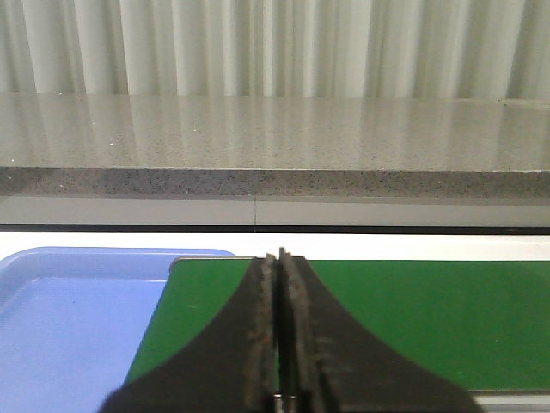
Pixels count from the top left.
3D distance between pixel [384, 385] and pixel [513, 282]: 35.6 cm.
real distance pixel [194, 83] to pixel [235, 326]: 107.7 cm.
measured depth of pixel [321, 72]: 108.3 cm.
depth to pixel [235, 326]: 8.1 cm.
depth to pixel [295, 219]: 59.4 cm.
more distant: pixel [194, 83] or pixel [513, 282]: Pixel [194, 83].
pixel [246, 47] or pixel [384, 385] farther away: Pixel [246, 47].
